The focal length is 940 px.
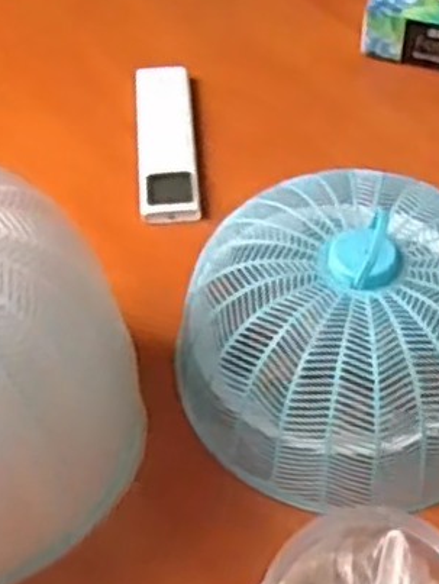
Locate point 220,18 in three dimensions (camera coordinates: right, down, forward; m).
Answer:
(0.003, -0.258, 0.897)

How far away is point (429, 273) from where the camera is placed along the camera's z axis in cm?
56.9

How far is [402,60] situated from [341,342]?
39.2 centimetres

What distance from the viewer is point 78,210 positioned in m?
0.717

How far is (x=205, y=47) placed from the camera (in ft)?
2.840

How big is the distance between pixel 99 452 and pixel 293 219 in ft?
0.655

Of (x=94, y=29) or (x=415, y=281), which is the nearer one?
(x=415, y=281)

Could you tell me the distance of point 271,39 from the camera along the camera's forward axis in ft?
2.877

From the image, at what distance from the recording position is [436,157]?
2.546 feet

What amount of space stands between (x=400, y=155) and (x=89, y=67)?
0.276 metres

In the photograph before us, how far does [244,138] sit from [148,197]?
0.349 feet

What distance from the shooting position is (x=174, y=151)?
30.24 inches

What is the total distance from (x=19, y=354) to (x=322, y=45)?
53.0cm

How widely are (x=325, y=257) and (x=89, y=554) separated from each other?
229mm

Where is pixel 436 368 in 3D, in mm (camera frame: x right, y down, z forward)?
(126, 44, 531)

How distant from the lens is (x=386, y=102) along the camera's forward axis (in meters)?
0.821

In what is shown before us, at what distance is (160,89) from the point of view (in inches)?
32.20

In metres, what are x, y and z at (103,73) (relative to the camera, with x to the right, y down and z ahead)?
(-0.097, -0.187, 0.823)

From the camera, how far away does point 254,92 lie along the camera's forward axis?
82.8 cm
